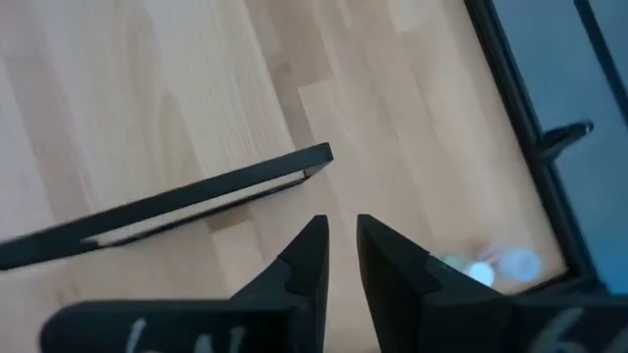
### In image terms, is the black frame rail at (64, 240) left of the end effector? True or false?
true

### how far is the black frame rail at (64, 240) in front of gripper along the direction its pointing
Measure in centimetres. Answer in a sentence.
The along-axis distance from the fingertips to the black frame rail at (64, 240) works out to 3.7 centimetres.

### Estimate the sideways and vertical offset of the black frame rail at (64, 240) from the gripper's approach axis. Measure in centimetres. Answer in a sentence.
To line the gripper up with the black frame rail at (64, 240) in its own frame, it should move 13.5 centimetres to the left and 2.9 centimetres down.

